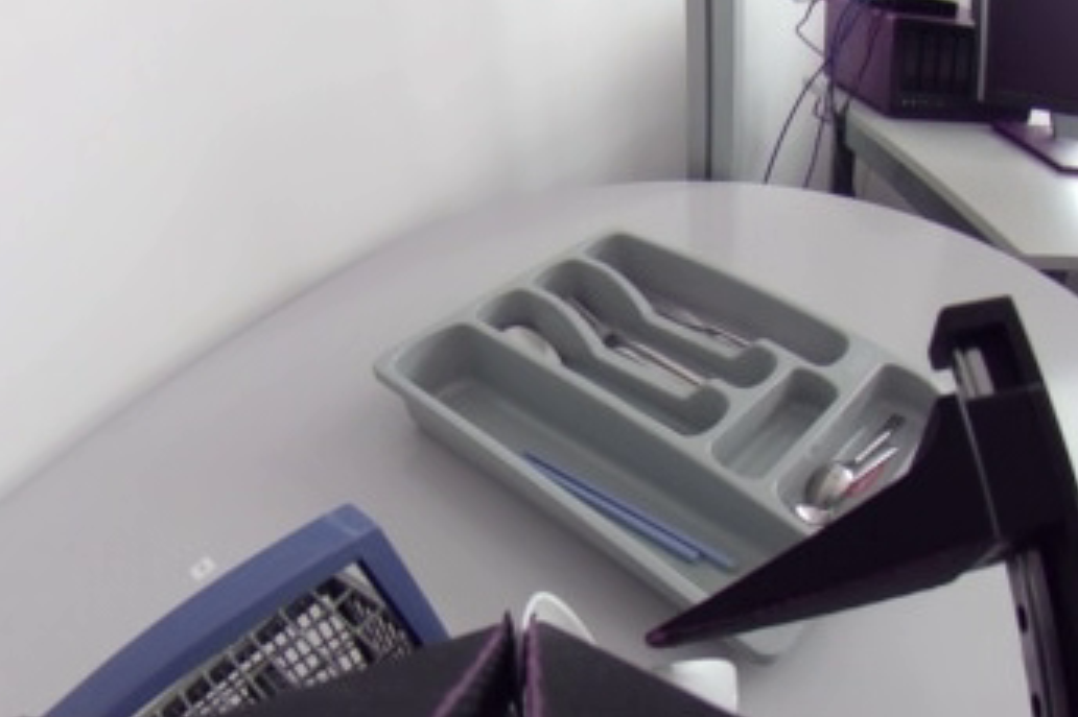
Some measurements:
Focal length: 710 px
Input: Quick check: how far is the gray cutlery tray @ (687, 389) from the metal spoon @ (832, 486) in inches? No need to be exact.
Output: 5 in
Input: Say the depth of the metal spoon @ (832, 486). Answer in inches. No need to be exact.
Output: 18 in
